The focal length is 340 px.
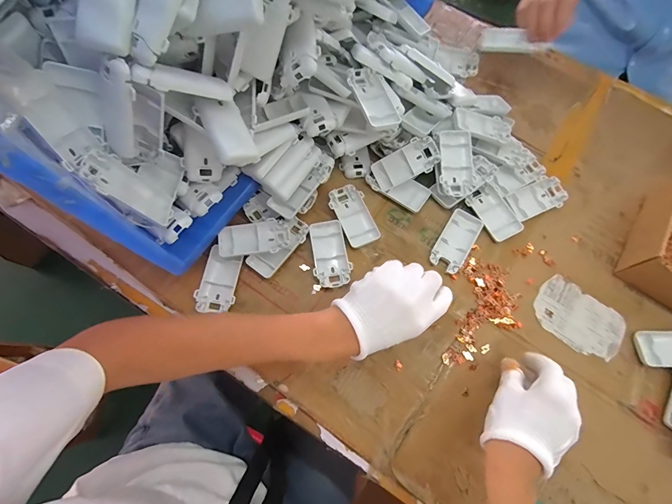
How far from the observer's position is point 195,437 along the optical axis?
491 millimetres

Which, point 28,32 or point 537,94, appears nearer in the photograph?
point 28,32

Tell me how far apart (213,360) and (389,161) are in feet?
1.17

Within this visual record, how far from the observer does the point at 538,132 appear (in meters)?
0.57

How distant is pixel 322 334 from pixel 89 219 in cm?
23.4

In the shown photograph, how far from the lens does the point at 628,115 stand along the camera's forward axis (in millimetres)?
590

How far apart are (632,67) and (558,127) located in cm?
39.2

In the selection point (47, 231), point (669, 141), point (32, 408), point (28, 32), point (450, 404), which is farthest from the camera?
point (669, 141)

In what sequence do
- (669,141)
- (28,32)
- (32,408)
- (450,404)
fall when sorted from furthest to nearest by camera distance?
(669,141)
(450,404)
(28,32)
(32,408)

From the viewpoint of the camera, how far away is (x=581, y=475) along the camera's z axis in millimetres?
403

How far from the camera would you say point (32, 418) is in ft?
0.82

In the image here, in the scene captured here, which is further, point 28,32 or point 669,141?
point 669,141

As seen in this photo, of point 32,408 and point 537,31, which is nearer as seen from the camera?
point 32,408

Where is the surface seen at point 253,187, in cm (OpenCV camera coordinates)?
(-11.5, -8.9, 46.9)

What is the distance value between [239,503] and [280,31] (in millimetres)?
546

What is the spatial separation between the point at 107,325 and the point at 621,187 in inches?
28.85

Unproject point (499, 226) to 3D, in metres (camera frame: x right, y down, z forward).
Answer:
(0.235, -0.036, 0.493)

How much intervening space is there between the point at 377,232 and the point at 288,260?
13.2cm

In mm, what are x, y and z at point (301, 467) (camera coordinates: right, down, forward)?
(-54, 340, 531)

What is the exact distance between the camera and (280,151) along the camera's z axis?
0.45m

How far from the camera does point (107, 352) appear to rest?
0.33 metres

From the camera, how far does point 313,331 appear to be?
1.133 ft

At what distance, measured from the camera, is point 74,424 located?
289mm
